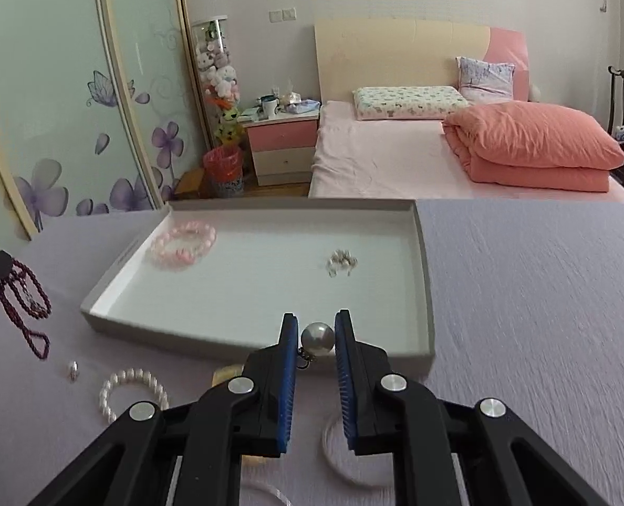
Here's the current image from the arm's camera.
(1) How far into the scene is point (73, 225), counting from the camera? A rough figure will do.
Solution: 485 mm.
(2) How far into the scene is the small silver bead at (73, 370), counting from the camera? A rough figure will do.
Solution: 235 mm.
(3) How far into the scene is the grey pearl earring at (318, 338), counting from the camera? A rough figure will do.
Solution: 121 mm.
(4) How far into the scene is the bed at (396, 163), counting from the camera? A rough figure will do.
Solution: 1205 mm.
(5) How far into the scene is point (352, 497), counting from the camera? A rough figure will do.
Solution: 156 mm.
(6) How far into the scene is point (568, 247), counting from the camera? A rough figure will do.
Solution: 300 mm.
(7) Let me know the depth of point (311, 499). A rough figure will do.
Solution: 158 mm.
